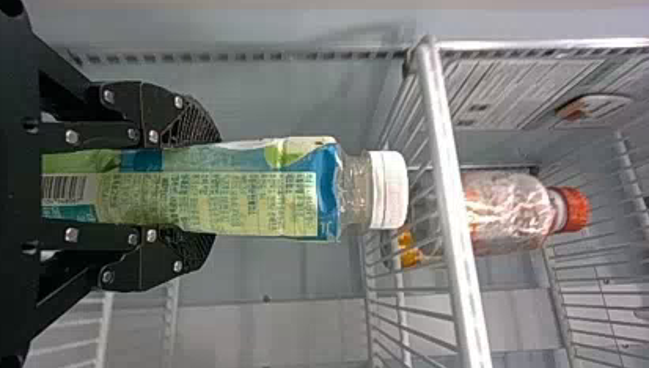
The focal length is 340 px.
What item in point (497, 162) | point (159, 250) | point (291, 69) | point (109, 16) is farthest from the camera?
point (497, 162)

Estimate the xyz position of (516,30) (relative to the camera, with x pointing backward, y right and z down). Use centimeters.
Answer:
(-25.8, 14.7, -11.8)

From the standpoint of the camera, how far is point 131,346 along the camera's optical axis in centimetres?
46.2

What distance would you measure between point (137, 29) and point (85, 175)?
0.452 ft

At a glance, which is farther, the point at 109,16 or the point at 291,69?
the point at 291,69

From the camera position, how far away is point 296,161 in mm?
151

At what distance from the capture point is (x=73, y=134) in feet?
0.335

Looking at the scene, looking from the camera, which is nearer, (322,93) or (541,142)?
(322,93)

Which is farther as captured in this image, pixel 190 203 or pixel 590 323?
pixel 590 323

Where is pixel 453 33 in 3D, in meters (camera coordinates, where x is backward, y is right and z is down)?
(-0.260, 0.099, -0.115)

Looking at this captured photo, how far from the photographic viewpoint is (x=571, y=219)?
10.35 inches

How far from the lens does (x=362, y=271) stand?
527 millimetres

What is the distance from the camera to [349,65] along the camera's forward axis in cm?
28.7

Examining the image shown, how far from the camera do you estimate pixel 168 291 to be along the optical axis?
0.477m

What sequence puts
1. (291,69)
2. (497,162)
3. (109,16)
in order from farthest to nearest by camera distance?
(497,162) > (291,69) > (109,16)

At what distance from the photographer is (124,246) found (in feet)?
0.401

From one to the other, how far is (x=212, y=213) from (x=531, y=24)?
26.5cm

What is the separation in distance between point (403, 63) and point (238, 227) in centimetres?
19.5

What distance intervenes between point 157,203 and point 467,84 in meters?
0.292

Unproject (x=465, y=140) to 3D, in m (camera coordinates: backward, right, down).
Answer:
(-0.451, 0.188, -0.057)

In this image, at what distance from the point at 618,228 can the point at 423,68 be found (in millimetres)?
371

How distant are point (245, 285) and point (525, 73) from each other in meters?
0.448

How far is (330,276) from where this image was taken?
52.7 cm
